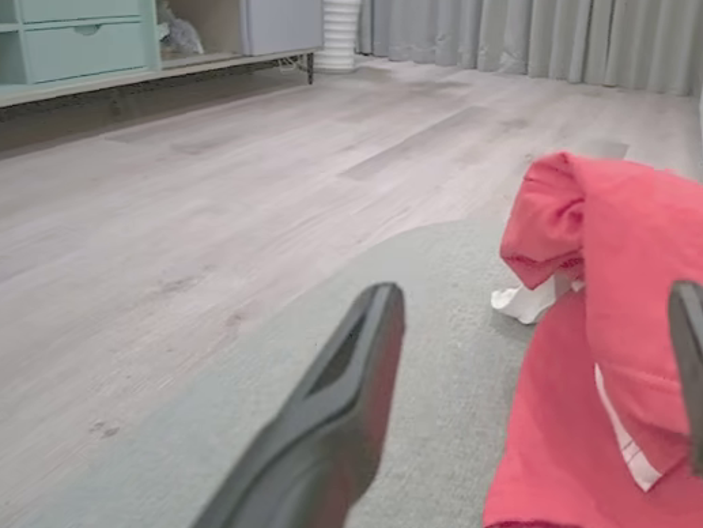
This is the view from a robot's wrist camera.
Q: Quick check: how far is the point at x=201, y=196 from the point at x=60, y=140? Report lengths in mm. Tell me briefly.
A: Between the point at x=201, y=196 and the point at x=60, y=140, the distance is 667 mm.
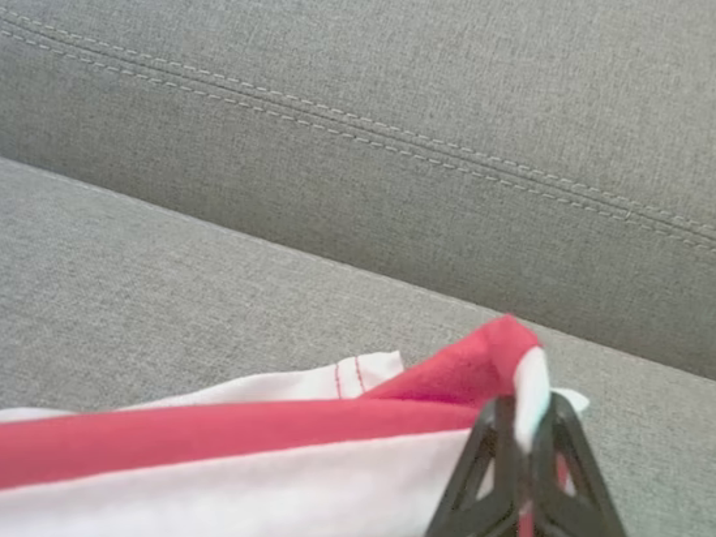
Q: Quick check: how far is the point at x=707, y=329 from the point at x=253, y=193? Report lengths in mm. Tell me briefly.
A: Between the point at x=707, y=329 and the point at x=253, y=193, the distance is 221 mm.
